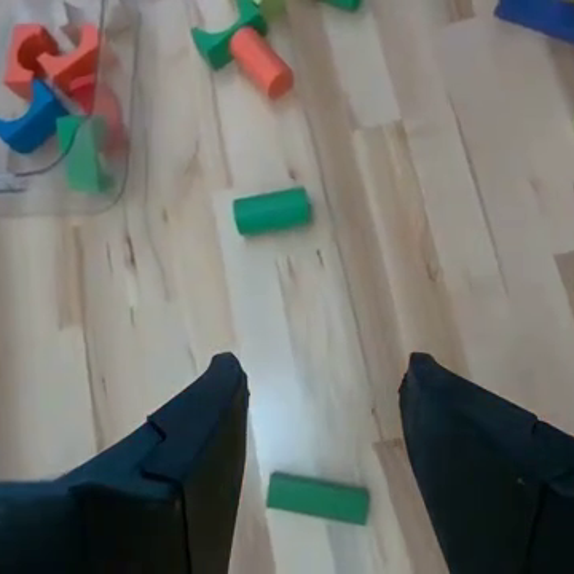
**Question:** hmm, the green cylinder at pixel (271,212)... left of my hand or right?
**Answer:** left

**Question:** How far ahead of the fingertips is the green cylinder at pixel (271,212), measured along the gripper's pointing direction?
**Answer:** about 32 cm

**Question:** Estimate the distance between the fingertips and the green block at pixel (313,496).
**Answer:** about 30 cm

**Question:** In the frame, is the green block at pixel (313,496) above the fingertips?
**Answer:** no

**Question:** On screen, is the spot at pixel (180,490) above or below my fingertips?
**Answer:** below

